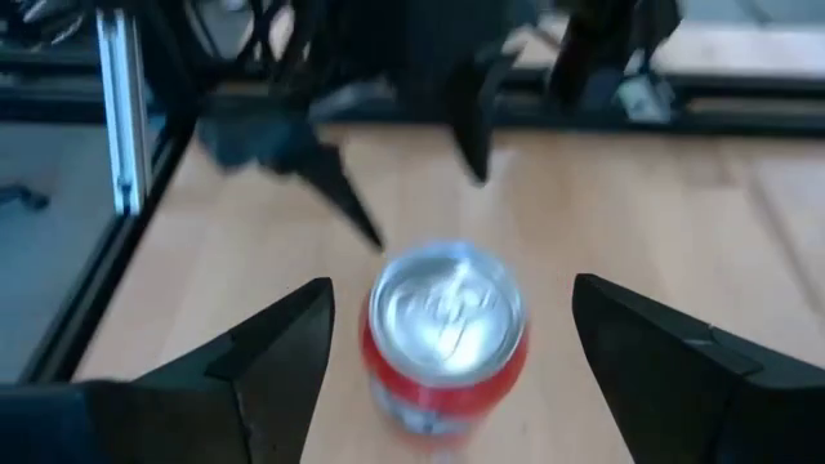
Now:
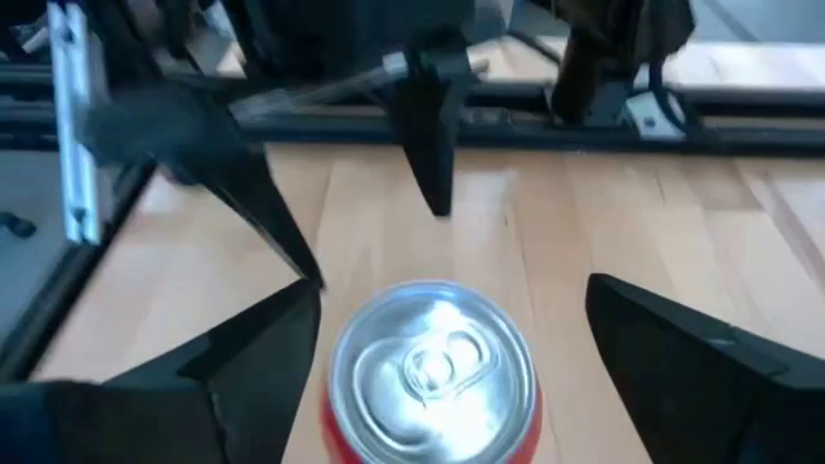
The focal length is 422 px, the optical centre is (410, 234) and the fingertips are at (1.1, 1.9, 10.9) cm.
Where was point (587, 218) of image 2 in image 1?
[577, 193]
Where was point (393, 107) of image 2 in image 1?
[409, 89]
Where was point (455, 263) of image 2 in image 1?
[463, 229]
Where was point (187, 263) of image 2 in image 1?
[223, 231]
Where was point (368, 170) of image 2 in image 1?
[382, 148]
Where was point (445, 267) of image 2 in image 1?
[454, 232]
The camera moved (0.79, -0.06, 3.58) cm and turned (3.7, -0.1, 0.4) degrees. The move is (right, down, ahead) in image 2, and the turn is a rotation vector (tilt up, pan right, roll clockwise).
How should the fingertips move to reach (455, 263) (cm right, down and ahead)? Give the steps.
Match in image 1: (463, 229)
Lens distortion: small
With the camera's turn undone = (463, 229) rotated by (-3.7, 0.1, -0.4) degrees = (464, 256)
Disparity in x = 464 - 455 = 9 px, too small to triangulate
Estimated depth ~ 27.7 cm
Right of the camera = (x - centre x) * depth / focal length = (455 - 410) * 27.7 / 422 = 3.0 cm
Down from the camera = (y - centre y) * depth / focal length = (263 - 234) * 27.7 / 422 = 1.9 cm
From the fingertips = (right, down, depth) - fingertips = (3.0, 1.9, 27.7) - (1.1, 1.9, 10.9) = (1.9, 0.0, 16.8) cm
Between the fingers? no
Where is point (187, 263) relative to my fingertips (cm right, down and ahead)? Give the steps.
Match in image 1: (223, 231)
Lens distortion: small
With the camera's turn undone = (223, 231) rotated by (-3.7, 0.1, -0.4) degrees = (224, 260)
Disparity in x = 224 - 187 = 37 px
Pixels from centre = 224 - 410 = -186 px
Depth = (focal length * move right - pixels from centre * move ahead) / disparity = (422 * 0.79 - (-186) * 3.58) / 37 = (333.38 - (-665.88)) / 37 = 999.26 / 37 = 27.0 cm
Right of the camera = (x - centre x) * depth / focal length = (187 - 410) * 27.0 / 422 = -14.3 cm
Down from the camera = (y - centre y) * depth / focal length = (263 - 234) * 27.0 / 422 = 1.9 cm
From the fingertips = (right, down, depth) - fingertips = (-14.3, 1.9, 27.0) - (1.1, 1.9, 10.9) = (-15.4, 0.0, 16.1) cm
Between the fingers? no
